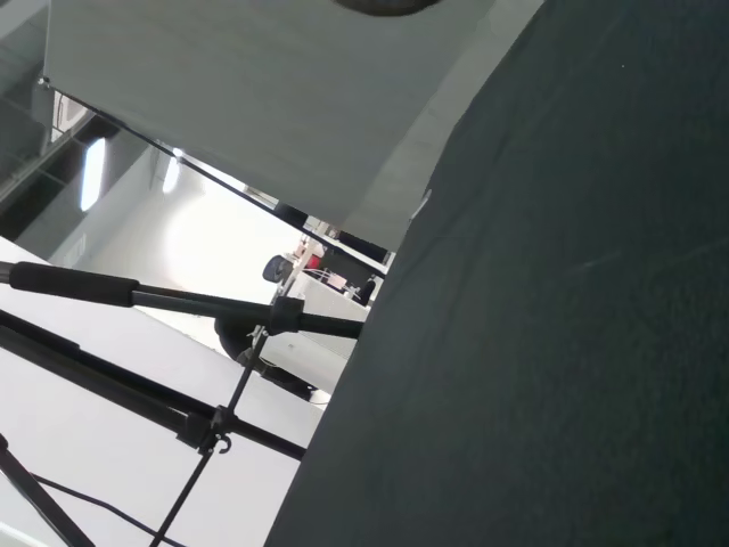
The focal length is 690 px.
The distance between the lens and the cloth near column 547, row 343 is 25.1 centimetres.
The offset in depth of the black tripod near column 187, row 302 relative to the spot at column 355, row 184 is -155.1 centimetres.
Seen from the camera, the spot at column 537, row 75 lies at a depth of 54.5 centimetres.
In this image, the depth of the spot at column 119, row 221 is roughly 754.4 centimetres.
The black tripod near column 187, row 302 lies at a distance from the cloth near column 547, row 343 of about 56.9 centimetres.
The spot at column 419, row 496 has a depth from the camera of 28.9 centimetres.
